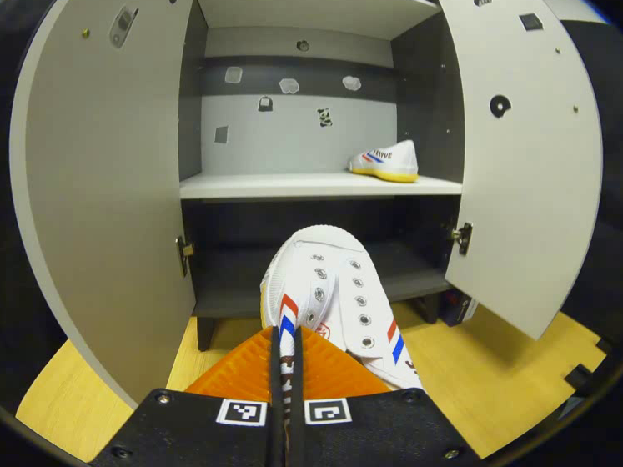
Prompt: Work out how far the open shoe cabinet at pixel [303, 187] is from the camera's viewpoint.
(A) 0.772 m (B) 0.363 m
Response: B

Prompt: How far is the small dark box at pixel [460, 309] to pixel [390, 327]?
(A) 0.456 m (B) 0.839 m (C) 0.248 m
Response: A

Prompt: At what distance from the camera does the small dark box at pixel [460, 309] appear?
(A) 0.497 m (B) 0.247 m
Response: A

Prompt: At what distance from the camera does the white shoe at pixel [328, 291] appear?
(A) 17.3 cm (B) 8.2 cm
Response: A

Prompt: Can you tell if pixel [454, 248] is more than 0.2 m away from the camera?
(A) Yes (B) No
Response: A

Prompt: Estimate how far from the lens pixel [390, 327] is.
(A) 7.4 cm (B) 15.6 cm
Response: B

